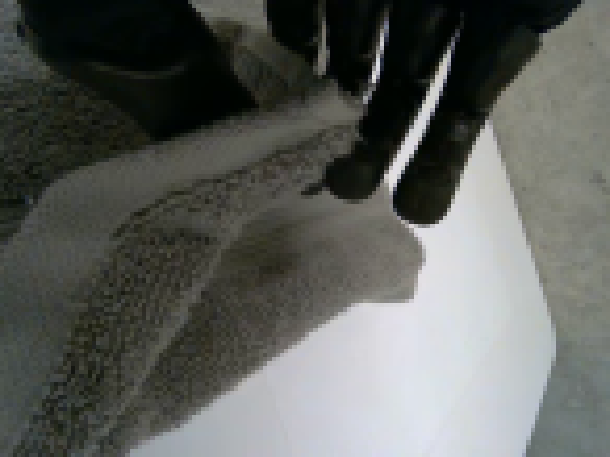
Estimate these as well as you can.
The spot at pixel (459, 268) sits 35.9 cm from the camera.
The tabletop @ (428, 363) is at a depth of 28.2 cm.
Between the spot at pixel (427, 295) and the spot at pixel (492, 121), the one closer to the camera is the spot at pixel (427, 295).
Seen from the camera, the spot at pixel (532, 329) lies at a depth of 49.7 cm.
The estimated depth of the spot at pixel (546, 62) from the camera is 51.6 cm.
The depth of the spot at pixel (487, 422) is 34.0 cm.
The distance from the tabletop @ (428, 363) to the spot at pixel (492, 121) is 44.2 cm.
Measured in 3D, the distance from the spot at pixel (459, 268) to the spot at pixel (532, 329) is 23.1 cm.
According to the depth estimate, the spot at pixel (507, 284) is 45.7 cm from the camera.
